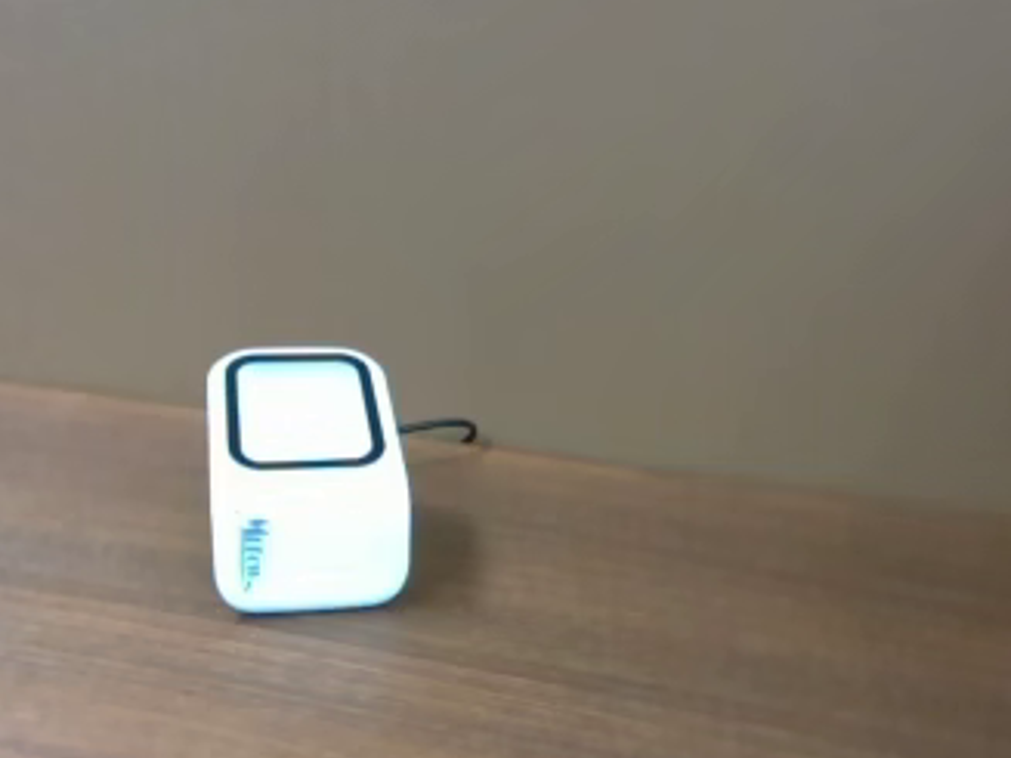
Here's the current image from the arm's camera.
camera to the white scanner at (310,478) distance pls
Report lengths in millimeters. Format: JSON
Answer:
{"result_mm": 448}
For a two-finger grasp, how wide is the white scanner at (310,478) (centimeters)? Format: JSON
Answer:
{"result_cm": 8.7}
